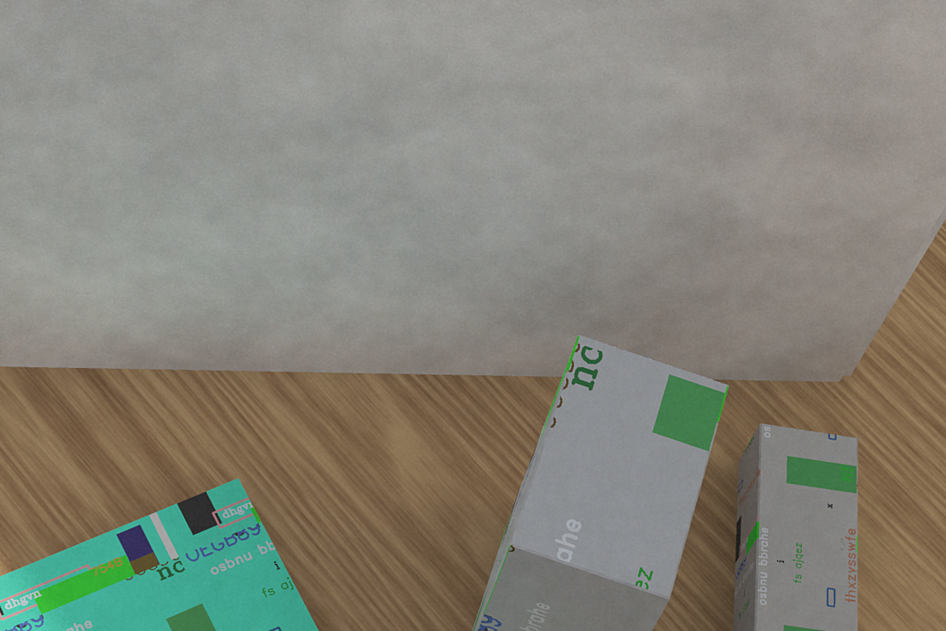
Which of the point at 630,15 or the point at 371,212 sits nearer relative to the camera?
the point at 630,15

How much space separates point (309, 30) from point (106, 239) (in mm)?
168

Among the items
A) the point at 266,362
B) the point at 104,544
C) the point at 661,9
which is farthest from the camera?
the point at 266,362

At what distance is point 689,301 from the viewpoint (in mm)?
1035

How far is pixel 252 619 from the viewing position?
0.989m

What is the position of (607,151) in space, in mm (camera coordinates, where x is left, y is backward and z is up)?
(-55, -923, 67)

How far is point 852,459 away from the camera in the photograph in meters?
1.044

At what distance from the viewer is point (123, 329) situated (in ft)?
3.373

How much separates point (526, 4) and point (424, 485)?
11.59 inches

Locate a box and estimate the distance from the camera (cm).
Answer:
(604,497), 86.6 cm

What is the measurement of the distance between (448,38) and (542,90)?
5.1cm

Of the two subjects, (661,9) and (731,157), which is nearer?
(661,9)

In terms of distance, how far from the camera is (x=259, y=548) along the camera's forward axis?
3.301 feet

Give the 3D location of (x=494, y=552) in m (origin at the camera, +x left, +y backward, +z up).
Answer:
(-0.010, -1.041, -0.109)

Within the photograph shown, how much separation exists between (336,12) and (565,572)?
0.227 m

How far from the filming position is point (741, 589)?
1033 mm

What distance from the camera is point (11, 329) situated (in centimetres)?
102.2

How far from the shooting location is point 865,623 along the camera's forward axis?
1050 millimetres
